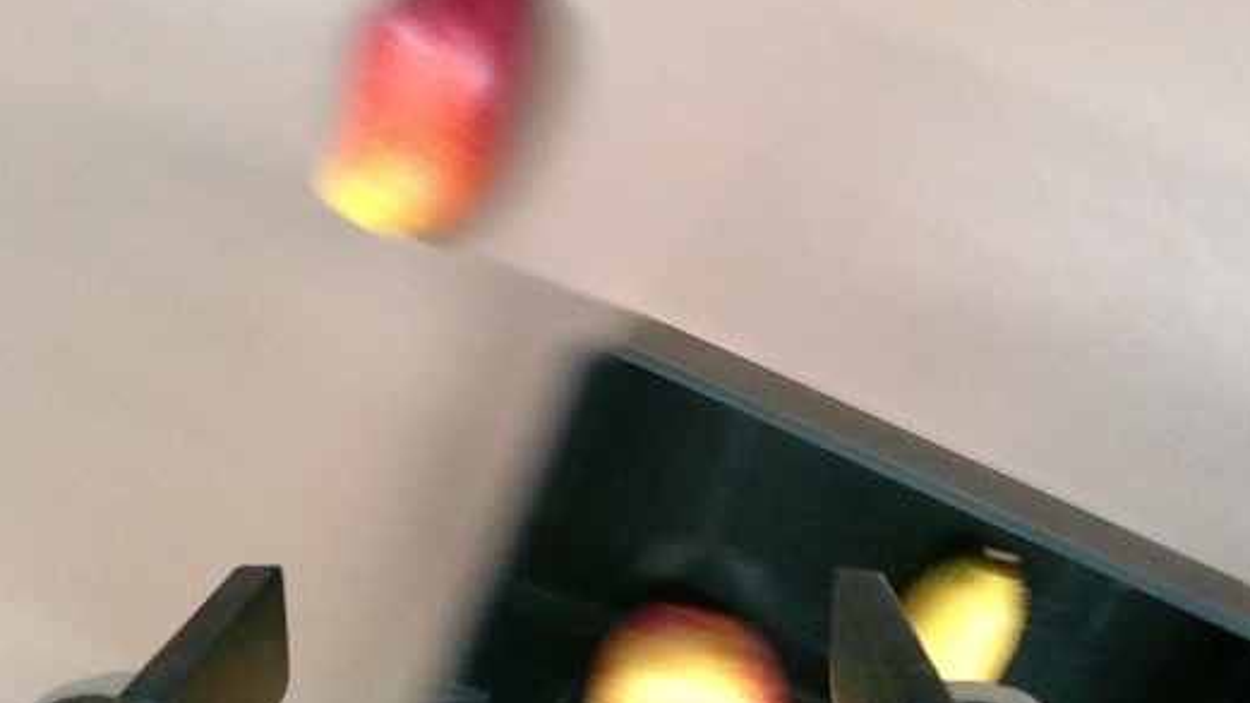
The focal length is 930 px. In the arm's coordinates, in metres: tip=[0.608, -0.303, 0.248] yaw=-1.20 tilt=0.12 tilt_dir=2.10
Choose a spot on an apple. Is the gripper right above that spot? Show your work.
Apple: pixel (687, 701)
Where the gripper would land: (660, 349)
Offset right in the image ~ 0.013 m
Offset up in the image ~ -0.125 m
Image right, in the arm's axes = (cos(yaw), sin(yaw)) = (cos(-1.20), sin(-1.20)) = (0.362, -0.932)
Image up, in the arm's axes = (-sin(yaw), cos(yaw)) = (0.932, 0.362)
Move = offset right * image right + offset up * image up = 0.013 * (0.362, -0.932) + (-0.125) * (0.932, 0.362) = (-0.112, -0.057) m
Goal = tip + move = (0.608, -0.303) + (-0.112, -0.057) = (0.496, -0.360) m
Length of the move = sqrt((-0.112)**2 + (-0.057)**2) = 0.126 m
Lined up (within 0.02 m)? 0.126 >= 0.02, so no
